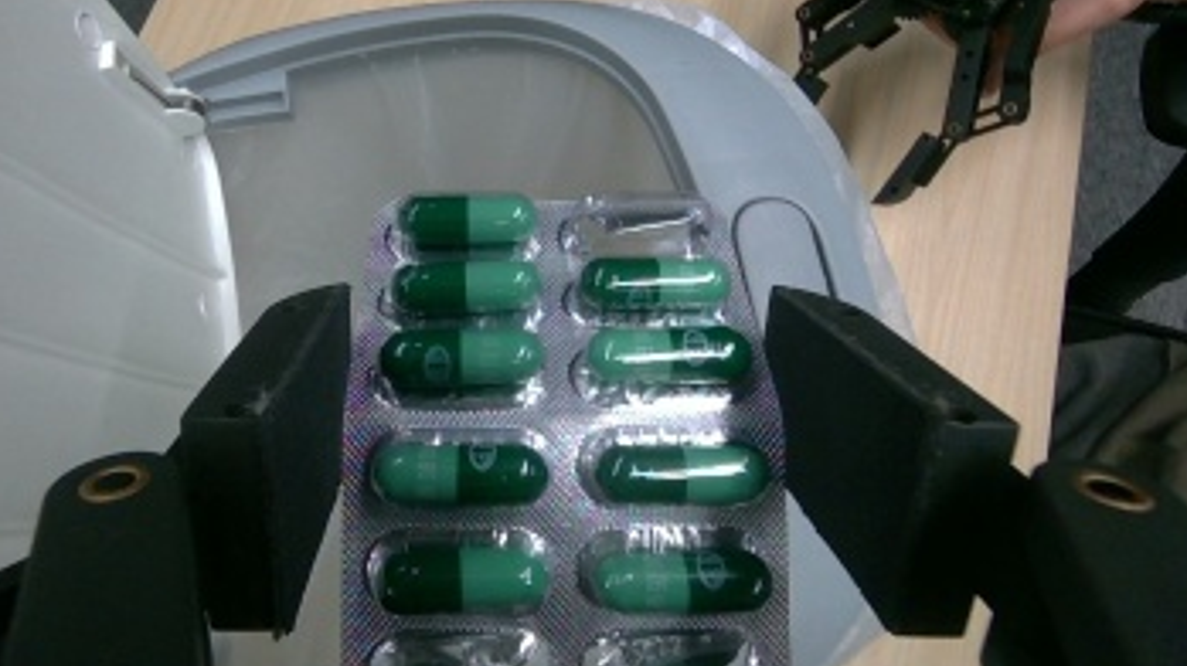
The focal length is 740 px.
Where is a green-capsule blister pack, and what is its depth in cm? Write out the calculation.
Location: (566, 545)
Edges: (345, 445), (780, 445)
Span in pixels = 780 - 345 = 435 px
Actual span ~ 5.1 cm
Depth = focal length * actual span / span in pixels = 740 * 5.1 / 435 = 8.7 cm
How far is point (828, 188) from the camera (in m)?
0.181
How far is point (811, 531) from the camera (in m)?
0.152
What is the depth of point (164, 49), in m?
0.503
